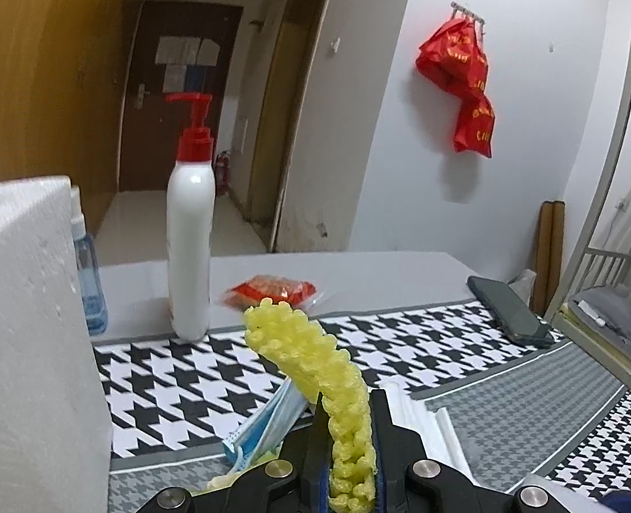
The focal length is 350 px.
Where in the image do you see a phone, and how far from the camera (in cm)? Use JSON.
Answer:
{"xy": [511, 312], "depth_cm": 41.1}

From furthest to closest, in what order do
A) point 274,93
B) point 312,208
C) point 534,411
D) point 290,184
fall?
1. point 274,93
2. point 290,184
3. point 312,208
4. point 534,411

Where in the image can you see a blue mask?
(263,427)

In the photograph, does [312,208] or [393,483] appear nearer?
[393,483]

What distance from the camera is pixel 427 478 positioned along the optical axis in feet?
0.215

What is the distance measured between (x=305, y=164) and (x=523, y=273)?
4.926ft

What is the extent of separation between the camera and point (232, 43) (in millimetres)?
3104

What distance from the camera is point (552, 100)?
5.076ft

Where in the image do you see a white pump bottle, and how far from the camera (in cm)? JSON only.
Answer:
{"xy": [190, 233], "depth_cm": 25.0}

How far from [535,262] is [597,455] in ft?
7.037

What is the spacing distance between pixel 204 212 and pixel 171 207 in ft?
0.086

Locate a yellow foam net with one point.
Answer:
(305, 350)

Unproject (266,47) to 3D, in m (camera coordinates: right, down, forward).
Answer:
(-0.449, -1.787, 2.583)

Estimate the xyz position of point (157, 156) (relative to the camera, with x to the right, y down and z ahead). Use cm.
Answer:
(-165.4, -109.1, 332.3)

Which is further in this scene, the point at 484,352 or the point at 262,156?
the point at 262,156

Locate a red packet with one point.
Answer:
(271,293)

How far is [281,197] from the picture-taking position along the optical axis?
2142 mm

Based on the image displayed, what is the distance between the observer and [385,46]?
3.947ft

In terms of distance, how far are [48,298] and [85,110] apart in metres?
2.151

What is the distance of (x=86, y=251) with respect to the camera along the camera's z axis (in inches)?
9.85

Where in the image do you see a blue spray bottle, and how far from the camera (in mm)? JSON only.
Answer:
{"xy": [89, 278], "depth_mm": 260}

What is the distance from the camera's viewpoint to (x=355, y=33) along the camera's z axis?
1395 mm

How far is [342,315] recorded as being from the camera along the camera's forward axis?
363 mm
